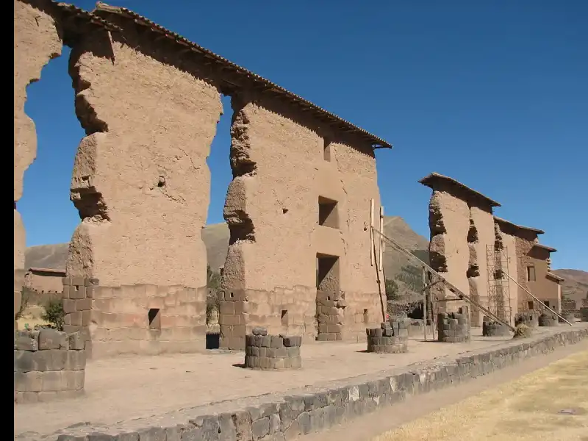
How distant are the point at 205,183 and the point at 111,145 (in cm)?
287

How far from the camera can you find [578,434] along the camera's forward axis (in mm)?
7165

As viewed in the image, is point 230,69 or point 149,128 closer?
point 149,128

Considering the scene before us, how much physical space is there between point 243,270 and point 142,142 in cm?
434

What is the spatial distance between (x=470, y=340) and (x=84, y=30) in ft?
50.5

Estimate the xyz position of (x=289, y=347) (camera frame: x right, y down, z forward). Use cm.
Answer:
(-10, 256, 1119)

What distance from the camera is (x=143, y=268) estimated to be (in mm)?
12472

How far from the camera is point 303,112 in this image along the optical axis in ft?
60.6

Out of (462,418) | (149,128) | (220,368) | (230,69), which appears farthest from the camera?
(230,69)

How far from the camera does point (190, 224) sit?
45.3 ft

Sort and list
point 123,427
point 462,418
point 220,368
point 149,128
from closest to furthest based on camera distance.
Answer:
point 123,427 → point 462,418 → point 220,368 → point 149,128

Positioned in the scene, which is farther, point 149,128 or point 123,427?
point 149,128

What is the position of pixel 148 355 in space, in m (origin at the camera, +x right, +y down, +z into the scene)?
(-3.25, 3.01, 12.41)

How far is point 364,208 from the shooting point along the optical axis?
21452 millimetres

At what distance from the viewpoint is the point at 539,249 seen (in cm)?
3808

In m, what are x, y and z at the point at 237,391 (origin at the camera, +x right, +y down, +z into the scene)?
(-0.84, 2.57, 8.34)

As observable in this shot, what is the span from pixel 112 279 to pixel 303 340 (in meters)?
7.53

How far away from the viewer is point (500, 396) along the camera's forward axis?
10272 millimetres

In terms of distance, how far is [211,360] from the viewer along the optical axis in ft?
40.5

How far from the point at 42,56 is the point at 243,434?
857 centimetres

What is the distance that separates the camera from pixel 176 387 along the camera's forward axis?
8.56 metres

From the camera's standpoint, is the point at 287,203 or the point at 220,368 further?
the point at 287,203

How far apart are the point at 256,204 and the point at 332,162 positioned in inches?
198
